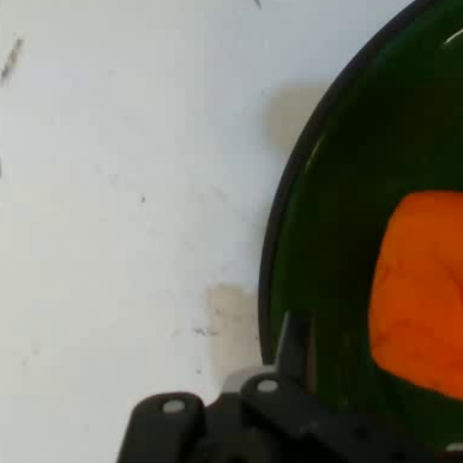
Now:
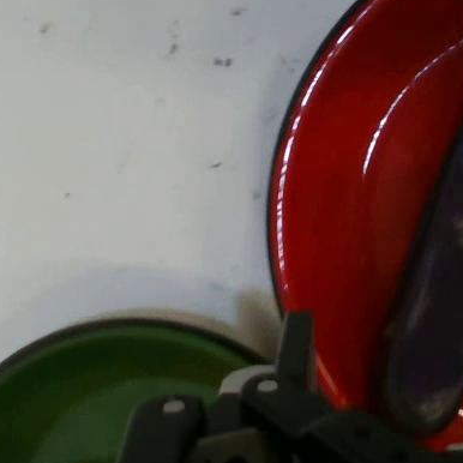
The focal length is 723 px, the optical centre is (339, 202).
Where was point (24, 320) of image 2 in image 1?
out of view
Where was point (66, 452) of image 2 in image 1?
out of view
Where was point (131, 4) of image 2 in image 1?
out of view
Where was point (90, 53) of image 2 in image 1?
out of view
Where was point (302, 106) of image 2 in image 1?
out of view
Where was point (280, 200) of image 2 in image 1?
out of view
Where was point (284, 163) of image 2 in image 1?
out of view
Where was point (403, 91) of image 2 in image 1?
out of view
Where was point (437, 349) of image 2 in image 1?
out of view
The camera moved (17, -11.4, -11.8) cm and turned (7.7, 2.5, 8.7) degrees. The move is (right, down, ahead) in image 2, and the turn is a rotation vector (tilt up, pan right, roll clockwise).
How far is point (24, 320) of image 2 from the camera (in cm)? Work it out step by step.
In image 1: out of view, so can't triangulate
Depth by eye ≈ 36.4 cm
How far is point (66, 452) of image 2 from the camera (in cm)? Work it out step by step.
In image 1: out of view, so can't triangulate
Depth by eye ≈ 35.0 cm
